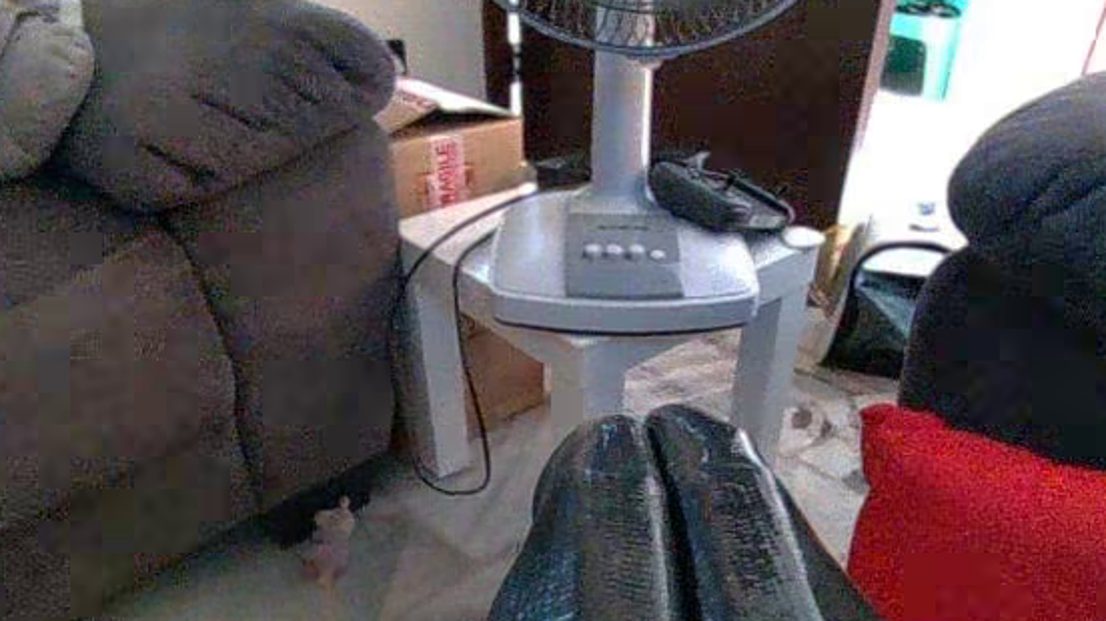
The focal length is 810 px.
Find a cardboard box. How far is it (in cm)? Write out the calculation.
Location: (455, 143)
Opposite edges: (441, 88), (468, 197)
Span in pixels = √((468 - 441)² + (197 - 88)²) = 112 px
Real span ≈ 13.0 cm
Distance = focal length × real span / span in pixels = 810 × 13.0 / 112 = 94.0 cm
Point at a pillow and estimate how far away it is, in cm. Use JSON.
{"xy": [225, 77], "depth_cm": 63.0}
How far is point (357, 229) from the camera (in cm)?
78.9
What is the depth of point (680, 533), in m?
0.07
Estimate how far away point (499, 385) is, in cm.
107.1
